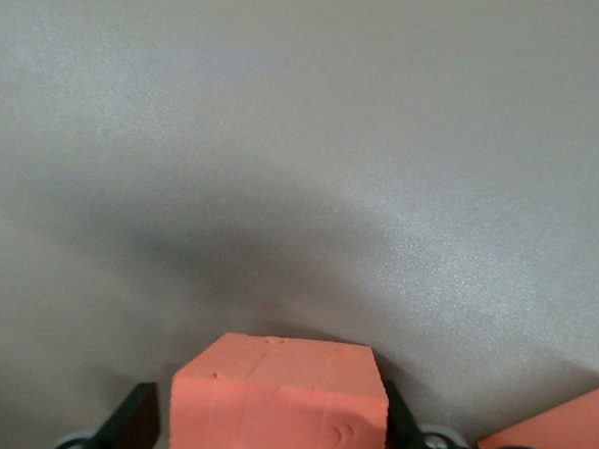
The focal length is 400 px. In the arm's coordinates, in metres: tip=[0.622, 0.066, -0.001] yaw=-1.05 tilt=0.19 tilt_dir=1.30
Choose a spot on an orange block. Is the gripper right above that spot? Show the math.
Orange block: pixel (273, 413)
Spot straight below the gripper: (267, 390)
Offset right in the image ≈ 0.011 m
Offset up in the image ≈ 0.012 m, after correcting for the viewing angle (in raw pixels, the point is below the landing spot)
Image right, in the arm's axes = (cos(yaw), sin(yaw)) = (cos(-1.05), sin(-1.05)) = (0.498, -0.867)
Image up, in the arm's axes = (-sin(yaw), cos(yaw)) = (0.867, 0.498)
Move = offset right * image right + offset up * image up = 0.011 * (0.498, -0.867) + 0.012 * (0.867, 0.498) = (0.016, -0.004) m
Goal = tip + move = (0.622, 0.066) + (0.016, -0.004) = (0.638, 0.062) m
Length of the move = sqrt(0.016^2 + (-0.004)^2) = 0.016 m
Lined up (within 0.02 m)? 0.016 < 0.02, so yes
